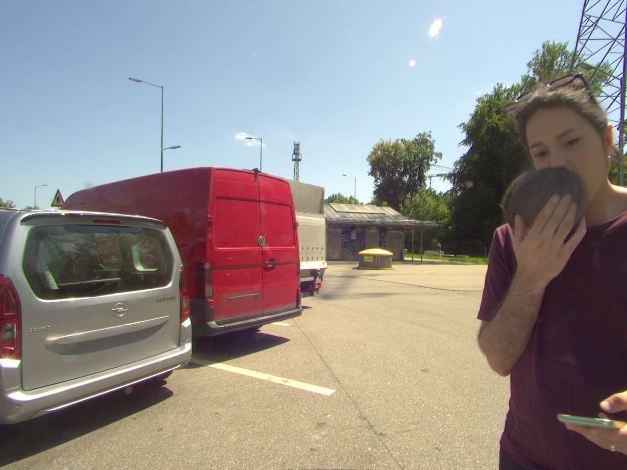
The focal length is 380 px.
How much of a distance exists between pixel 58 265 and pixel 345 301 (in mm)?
7889

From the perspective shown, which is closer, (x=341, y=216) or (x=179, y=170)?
(x=179, y=170)

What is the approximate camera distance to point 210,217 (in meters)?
4.93

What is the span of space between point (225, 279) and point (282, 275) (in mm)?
1037

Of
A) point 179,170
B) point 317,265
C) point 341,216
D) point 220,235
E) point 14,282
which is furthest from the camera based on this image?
point 341,216

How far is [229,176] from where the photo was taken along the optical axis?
17.2 ft

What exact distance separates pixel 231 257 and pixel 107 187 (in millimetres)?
3153

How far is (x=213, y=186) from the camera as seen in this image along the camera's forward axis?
504cm

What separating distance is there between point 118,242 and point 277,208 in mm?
2316

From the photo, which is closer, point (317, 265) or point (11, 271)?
point (11, 271)

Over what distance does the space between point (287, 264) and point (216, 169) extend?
5.80 feet

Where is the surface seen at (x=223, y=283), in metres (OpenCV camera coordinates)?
(-1.17, 0.60, 5.02)

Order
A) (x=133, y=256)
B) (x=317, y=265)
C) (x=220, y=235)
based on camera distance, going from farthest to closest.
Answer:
1. (x=317, y=265)
2. (x=220, y=235)
3. (x=133, y=256)

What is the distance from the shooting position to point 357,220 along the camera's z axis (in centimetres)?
2814

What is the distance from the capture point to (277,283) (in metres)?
5.76

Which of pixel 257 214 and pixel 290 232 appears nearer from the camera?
pixel 257 214

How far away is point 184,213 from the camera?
17.2 feet

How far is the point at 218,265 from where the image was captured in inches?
196

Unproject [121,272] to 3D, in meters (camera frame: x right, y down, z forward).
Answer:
(-1.77, 0.33, 3.59)

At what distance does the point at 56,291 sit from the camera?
117 inches

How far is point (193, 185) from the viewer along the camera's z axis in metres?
5.19

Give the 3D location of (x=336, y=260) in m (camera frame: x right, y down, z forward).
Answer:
(1.62, 1.76, 27.37)

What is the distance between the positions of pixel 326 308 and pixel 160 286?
595cm
